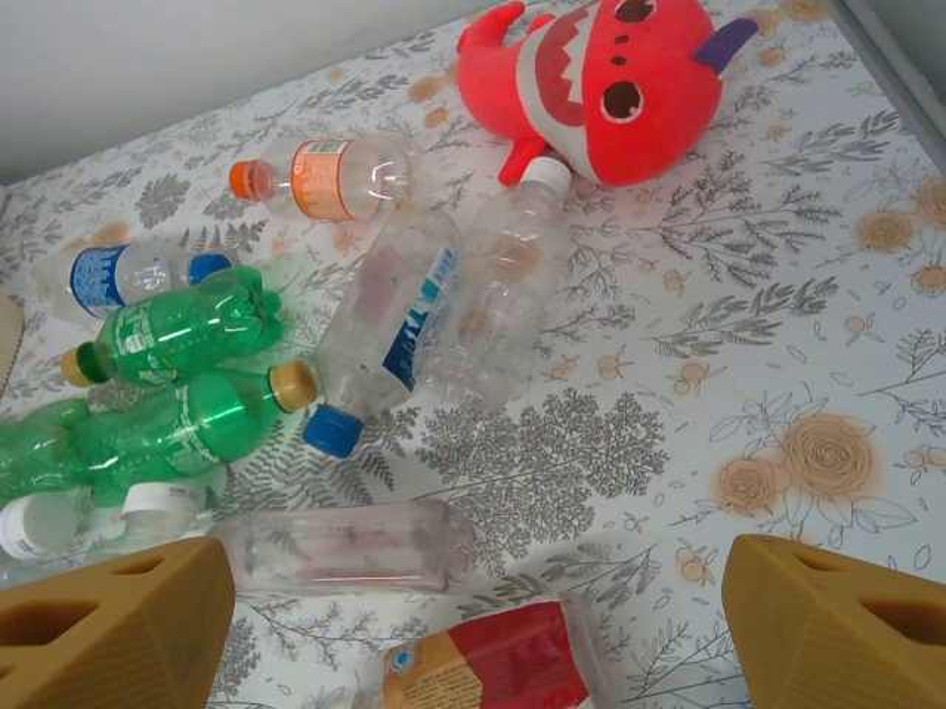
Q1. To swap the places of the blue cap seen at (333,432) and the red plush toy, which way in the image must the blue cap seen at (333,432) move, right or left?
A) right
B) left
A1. A

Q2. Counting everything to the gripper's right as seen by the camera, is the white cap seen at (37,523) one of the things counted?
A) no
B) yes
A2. A

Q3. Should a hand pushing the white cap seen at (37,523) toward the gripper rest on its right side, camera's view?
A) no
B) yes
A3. A

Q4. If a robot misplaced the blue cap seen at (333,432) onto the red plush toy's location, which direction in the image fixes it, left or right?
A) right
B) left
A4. B

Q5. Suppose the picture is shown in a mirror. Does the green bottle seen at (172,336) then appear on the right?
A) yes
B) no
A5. A

